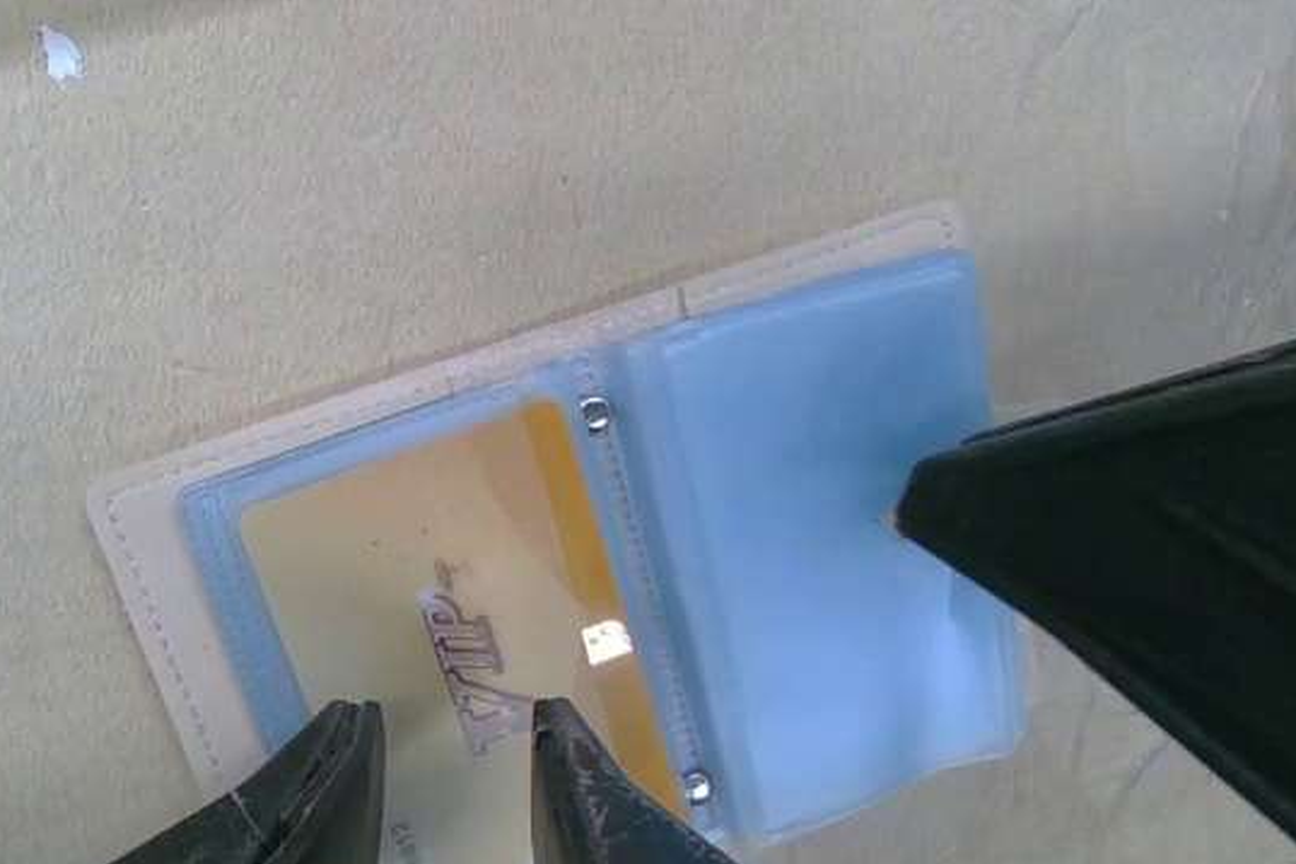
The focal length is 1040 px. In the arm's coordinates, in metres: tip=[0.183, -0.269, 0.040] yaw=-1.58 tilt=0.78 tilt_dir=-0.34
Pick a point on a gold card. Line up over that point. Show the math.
Gold card: at (430, 568)
Going straight down, the gripper lands at: (422, 691)
Error right in the picture ≈ 0.002 m
Error up in the picture ≈ 0.020 m
Picture right, in the arm's axes = (cos(yaw), sin(yaw)) = (cos(-1.58), sin(-1.58)) = (-0.009, -1.000)
Picture up, in the arm's axes = (-sin(yaw), cos(yaw)) = (1.000, -0.009)
Move = error right · picture right + error up · picture up = 0.002 · (-0.009, -1.000) + 0.020 · (1.000, -0.009) = (0.020, -0.002) m
New position = tip + move = (0.183, -0.269) + (0.020, -0.002) = (0.203, -0.271) m
Length of the move = √(0.020² + (-0.002)²) = 0.02010 m
Lined up to begin with (within 0.02 m)? 0.02010 ≥ 0.02, so no
